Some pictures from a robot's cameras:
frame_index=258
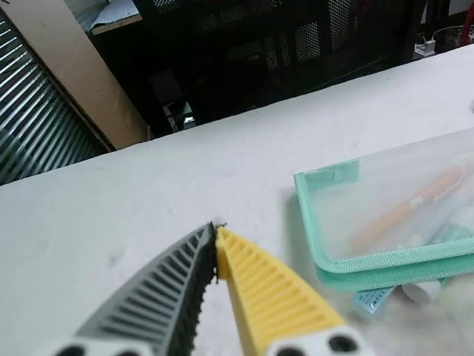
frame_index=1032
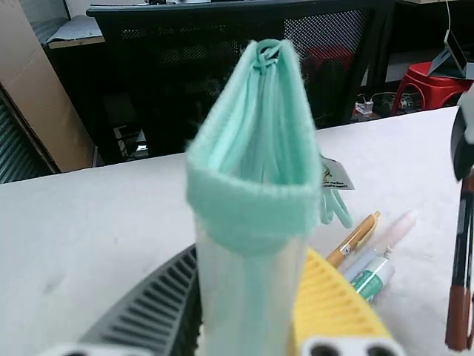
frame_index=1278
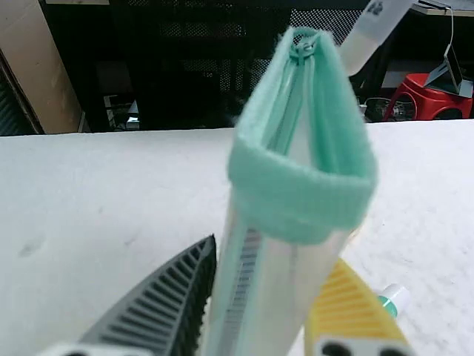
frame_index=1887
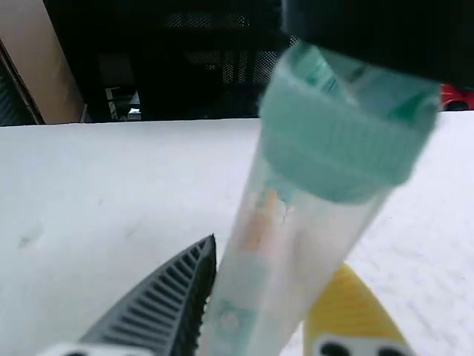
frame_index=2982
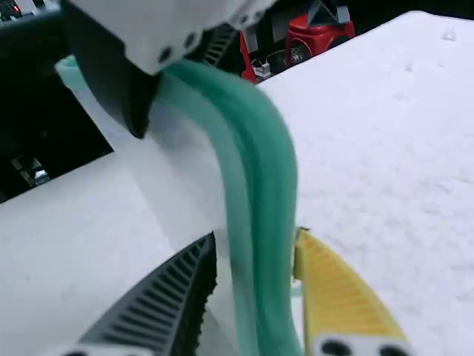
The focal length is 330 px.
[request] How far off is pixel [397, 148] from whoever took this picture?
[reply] approximately 374 mm
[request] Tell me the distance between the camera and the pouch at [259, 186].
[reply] approximately 115 mm
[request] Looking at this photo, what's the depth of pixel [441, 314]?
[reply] approximately 235 mm
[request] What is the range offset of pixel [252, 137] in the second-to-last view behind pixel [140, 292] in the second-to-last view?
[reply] approximately 355 mm
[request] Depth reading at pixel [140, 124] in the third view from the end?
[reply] approximately 690 mm
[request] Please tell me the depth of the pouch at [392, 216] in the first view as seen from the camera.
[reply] approximately 273 mm
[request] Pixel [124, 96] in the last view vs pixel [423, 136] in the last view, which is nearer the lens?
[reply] pixel [124, 96] in the last view
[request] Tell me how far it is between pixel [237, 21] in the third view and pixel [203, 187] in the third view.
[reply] approximately 274 mm
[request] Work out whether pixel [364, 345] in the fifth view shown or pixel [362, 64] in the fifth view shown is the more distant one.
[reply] pixel [362, 64] in the fifth view shown
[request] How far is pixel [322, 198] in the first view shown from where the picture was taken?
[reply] approximately 307 mm
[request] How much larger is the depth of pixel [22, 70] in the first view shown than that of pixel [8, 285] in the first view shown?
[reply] approximately 444 mm
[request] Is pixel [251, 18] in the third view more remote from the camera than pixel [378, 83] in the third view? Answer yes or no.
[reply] no
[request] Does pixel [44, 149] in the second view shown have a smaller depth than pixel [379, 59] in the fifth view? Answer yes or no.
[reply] no
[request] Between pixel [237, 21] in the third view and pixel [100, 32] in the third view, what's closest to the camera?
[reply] pixel [237, 21] in the third view
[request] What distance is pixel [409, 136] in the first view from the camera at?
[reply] approximately 345 mm
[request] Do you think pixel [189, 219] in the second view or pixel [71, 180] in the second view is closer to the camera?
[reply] pixel [189, 219] in the second view
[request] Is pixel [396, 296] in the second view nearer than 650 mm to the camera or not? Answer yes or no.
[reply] yes
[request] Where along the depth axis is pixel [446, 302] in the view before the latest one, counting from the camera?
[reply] approximately 270 mm
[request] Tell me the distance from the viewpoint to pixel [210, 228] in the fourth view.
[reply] approximately 319 mm
